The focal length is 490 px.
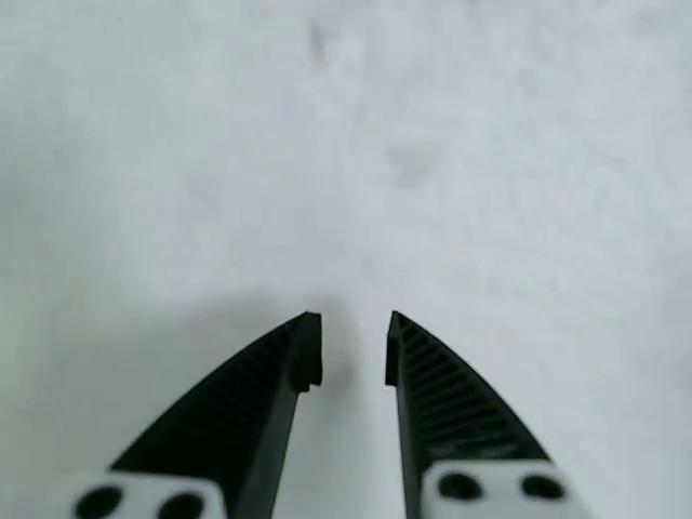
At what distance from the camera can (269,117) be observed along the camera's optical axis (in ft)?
0.58

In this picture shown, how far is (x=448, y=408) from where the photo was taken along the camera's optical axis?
0.10 meters

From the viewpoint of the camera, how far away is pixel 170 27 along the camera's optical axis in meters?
0.18

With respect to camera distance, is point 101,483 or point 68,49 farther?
point 68,49

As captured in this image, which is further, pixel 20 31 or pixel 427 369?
pixel 20 31

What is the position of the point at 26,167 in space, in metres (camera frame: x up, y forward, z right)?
(0.032, 0.169, -0.111)

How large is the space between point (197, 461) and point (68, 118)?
14.2 cm

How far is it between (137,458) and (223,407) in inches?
0.71

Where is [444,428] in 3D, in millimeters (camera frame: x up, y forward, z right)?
(-32, 91, 18)

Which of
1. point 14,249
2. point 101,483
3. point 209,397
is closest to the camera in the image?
point 101,483

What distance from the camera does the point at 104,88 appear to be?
174 millimetres

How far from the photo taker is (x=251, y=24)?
17.9 cm

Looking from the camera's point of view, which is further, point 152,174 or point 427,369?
point 152,174

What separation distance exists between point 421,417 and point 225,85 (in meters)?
0.14

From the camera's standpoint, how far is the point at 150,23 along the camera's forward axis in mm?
177

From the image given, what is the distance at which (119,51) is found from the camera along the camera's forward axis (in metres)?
0.18

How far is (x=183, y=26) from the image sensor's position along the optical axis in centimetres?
17.7

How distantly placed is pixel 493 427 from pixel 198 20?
0.549ft

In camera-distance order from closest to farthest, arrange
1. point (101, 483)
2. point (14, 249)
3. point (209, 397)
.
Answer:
point (101, 483)
point (209, 397)
point (14, 249)

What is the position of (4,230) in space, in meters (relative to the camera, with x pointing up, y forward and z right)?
(0.010, 0.165, -0.116)

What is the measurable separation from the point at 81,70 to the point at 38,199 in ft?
0.16

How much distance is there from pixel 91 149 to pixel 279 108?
67 millimetres

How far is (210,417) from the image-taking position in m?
0.10
